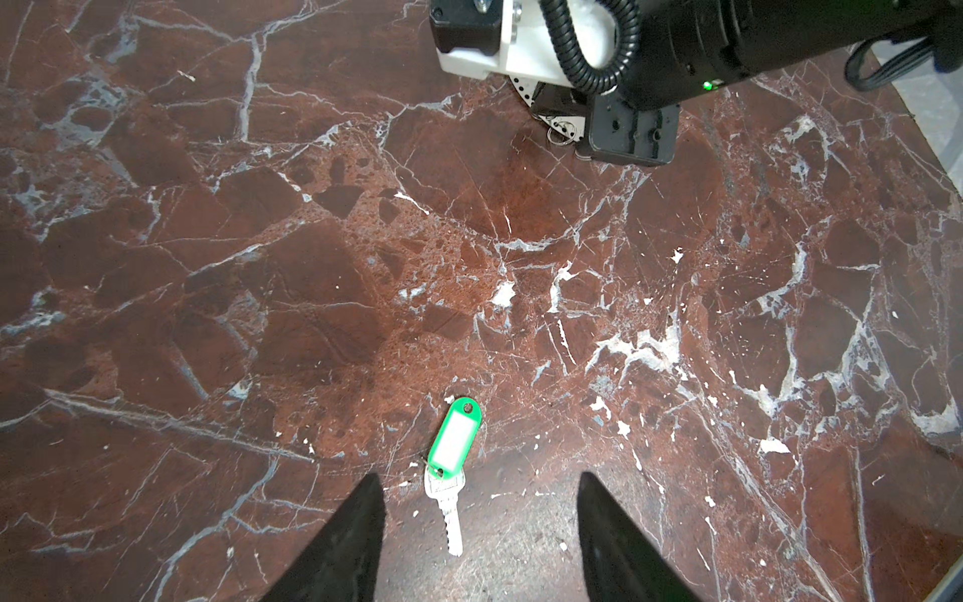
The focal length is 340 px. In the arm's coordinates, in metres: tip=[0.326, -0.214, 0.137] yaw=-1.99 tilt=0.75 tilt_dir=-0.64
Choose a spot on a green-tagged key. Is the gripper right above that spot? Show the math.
Green-tagged key: at (463, 421)
Spot straight below the gripper: (435, 441)
Error right in the image ~ 0.017 m
Error up in the image ~ 0.011 m
Image right, in the arm's axes = (cos(yaw), sin(yaw)) = (cos(-1.99), sin(-1.99)) = (-0.407, -0.913)
Image up, in the arm's axes = (-sin(yaw), cos(yaw)) = (0.913, -0.407)
Move = error right * image right + error up * image up = 0.017 * (-0.407, -0.913) + 0.011 * (0.913, -0.407) = (0.003, -0.020) m
New position = tip + move = (0.326, -0.214) + (0.003, -0.020) = (0.329, -0.234) m
Length of the move = sqrt(0.003**2 + (-0.020)**2) = 0.02022 m
Lined up (within 0.02 m)? 0.02022 >= 0.02, so no
